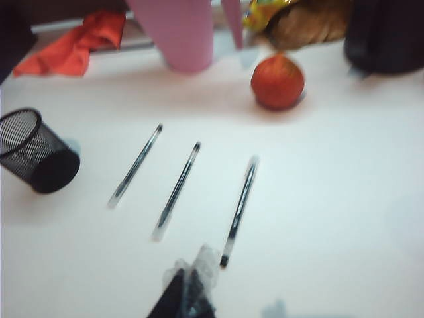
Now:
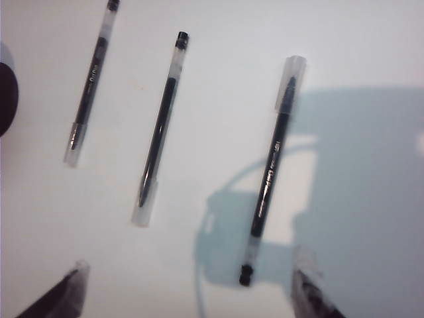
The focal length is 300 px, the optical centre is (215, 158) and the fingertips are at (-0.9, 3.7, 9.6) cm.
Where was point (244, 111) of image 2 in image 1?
[228, 179]
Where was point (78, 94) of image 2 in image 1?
[127, 168]
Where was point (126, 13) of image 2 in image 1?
[166, 133]
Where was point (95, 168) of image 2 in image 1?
[129, 207]
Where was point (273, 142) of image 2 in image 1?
[242, 191]
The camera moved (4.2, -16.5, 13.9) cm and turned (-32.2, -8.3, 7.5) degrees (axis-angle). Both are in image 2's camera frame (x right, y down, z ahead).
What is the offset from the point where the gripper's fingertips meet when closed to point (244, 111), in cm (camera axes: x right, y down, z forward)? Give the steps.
In image 1: (228, 179)
Lens distortion: small
With the camera's turn undone = (228, 179) rotated by (32.2, 8.3, -7.5) degrees = (269, -10)
Parallax in y = -10 - 111 = -121 px
Pixels from centre = -10 - 158 = -168 px
Depth = (focal length * move down - pixels from centre * move ahead) / parallax = (300 * (-16.5) - (-168) * 13.9) / (-121) = (-4950 - (-2335.2)) / (-121) = -2614.8 / (-121) = 21.6 cm
Right of the camera = (x - centre x) * depth / focal length = (244 - 215) * 21.6 / 300 = 2.1 cm
Down from the camera = (y - centre y) * depth / focal length = (111 - 158) * 21.6 / 300 = -3.4 cm
From the fingertips = (right, down, depth) - fingertips = (2.1, -3.4, 21.6) - (-0.9, 3.7, 9.6) = (3.0, -7.1, 12.0) cm
Is that point where the fingertips would close? no
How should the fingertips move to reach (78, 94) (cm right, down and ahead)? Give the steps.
In image 1: (127, 168)
Lens distortion: small
With the camera's turn undone = (127, 168) rotated by (32.2, 8.3, -7.5) degrees = (155, -3)
Parallax in y = -3 - 94 = -97 px
Pixels from centre = -3 - 158 = -161 px
Depth = (focal length * move down - pixels from centre * move ahead) / parallax = (300 * (-16.5) - (-161) * 13.9) / (-97) = (-4950 - (-2237.9)) / (-97) = -2712.1 / (-97) = 28.0 cm
Right of the camera = (x - centre x) * depth / focal length = (78 - 215) * 28.0 / 300 = -12.8 cm
Down from the camera = (y - centre y) * depth / focal length = (94 - 158) * 28.0 / 300 = -6.0 cm
From the fingertips = (right, down, depth) - fingertips = (-12.8, -6.0, 28.0) - (-0.9, 3.7, 9.6) = (-11.9, -9.7, 18.4) cm
Is that point where the fingertips would close? no
